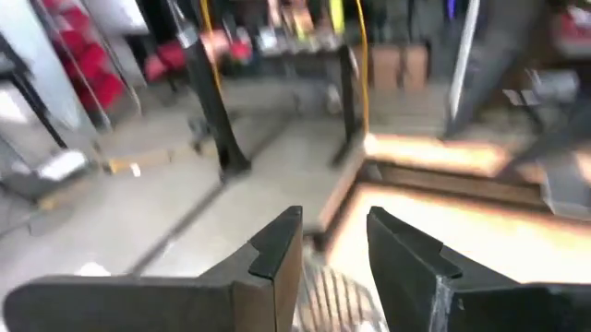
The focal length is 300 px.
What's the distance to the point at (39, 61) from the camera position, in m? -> Roughly 2.754m.
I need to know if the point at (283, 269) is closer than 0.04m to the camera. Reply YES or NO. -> NO
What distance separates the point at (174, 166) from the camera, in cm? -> Approximately 243.3cm.
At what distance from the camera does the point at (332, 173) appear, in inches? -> That's 78.6in.
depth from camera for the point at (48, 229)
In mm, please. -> About 2008mm.
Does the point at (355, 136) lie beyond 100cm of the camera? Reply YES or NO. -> YES
